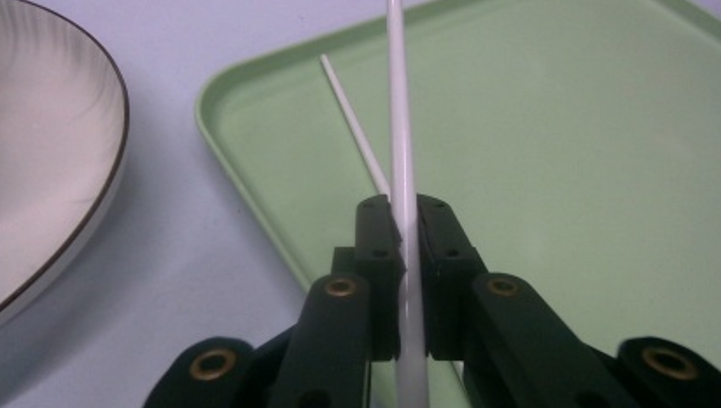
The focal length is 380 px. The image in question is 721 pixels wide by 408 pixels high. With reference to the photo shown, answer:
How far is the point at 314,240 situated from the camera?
0.525ft

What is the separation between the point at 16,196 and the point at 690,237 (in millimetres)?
308

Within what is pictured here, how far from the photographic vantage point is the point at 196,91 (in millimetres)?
197

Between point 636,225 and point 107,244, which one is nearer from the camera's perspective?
point 107,244

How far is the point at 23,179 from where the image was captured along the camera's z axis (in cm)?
15.2

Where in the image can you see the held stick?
(401,168)

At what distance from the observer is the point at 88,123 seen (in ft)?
0.537

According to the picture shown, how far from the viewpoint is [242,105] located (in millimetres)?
191

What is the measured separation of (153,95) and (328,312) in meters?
0.178

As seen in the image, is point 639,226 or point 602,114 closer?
point 639,226

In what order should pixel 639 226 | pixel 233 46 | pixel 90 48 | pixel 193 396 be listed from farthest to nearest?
pixel 233 46 > pixel 639 226 > pixel 90 48 > pixel 193 396

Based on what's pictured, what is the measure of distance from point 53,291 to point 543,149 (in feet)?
0.761

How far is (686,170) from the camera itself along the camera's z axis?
8.58 inches

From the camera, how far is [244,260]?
155 mm

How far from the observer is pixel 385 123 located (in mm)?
199

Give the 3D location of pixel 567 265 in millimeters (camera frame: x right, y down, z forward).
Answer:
(96, 28, 174)

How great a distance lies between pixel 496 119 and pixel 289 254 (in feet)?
0.464

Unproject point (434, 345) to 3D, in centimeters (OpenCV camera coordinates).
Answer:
(1.5, 2.9, 7.6)
